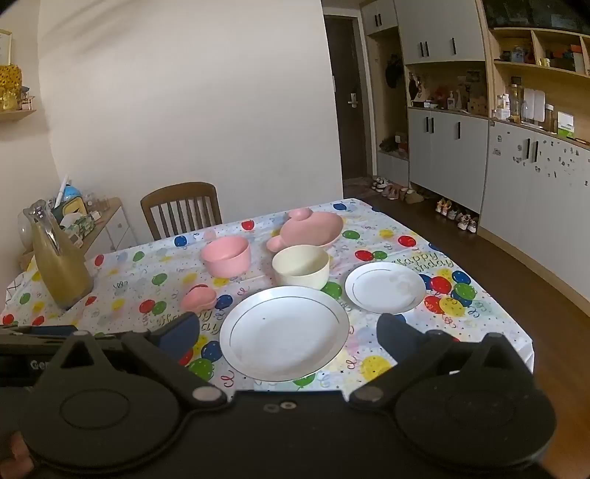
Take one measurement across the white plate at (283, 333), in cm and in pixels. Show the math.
True span ≈ 20.5 cm
Edge pixels: (219, 340), (349, 326)
Apparent span = √((349 - 219)² + (340 - 326)²) = 131 px
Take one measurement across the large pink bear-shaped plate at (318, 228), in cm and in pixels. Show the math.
True span ≈ 16.7 cm
Edge pixels: (280, 231), (343, 223)
Apparent span = √((343 - 280)² + (231 - 223)²) = 64 px
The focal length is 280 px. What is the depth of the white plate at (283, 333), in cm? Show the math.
Distance from the camera = focal length × true span / apparent span = 280 × 20.5 / 131 = 43.8 cm
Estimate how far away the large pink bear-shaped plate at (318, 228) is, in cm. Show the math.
Distance from the camera = focal length × true span / apparent span = 280 × 16.7 / 64 = 73.1 cm
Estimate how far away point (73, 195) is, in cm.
107.5
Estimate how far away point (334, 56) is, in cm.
263.1
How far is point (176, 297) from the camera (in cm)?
56.4
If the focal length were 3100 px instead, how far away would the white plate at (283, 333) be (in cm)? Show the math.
Distance from the camera = focal length × true span / apparent span = 3100 × 20.5 / 131 = 485.1 cm
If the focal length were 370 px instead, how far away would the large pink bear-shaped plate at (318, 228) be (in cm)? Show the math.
Distance from the camera = focal length × true span / apparent span = 370 × 16.7 / 64 = 96.5 cm
